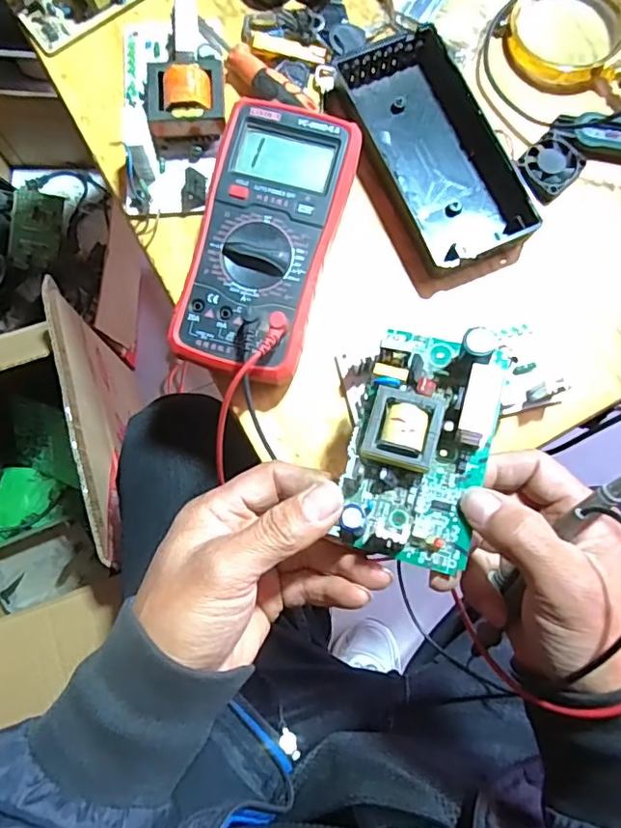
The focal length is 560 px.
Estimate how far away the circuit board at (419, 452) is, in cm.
29.7
